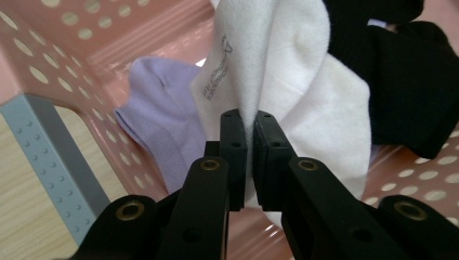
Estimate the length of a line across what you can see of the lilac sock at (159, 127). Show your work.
Real span ≈ 8.7 cm
Endpoints: (154, 58), (164, 183)
Span in pixels = √((164 − 154)² + (183 − 58)²) = 125 px
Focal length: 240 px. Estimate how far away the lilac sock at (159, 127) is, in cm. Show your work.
Distance = focal length × real span / span in pixels = 240 × 8.7 / 125 = 16.7 cm
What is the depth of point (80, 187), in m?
0.084
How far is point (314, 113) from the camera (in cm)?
13.8
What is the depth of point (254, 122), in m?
0.105
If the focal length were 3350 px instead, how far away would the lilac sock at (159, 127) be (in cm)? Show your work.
Distance = focal length × real span / span in pixels = 3350 × 8.7 / 125 = 233.2 cm
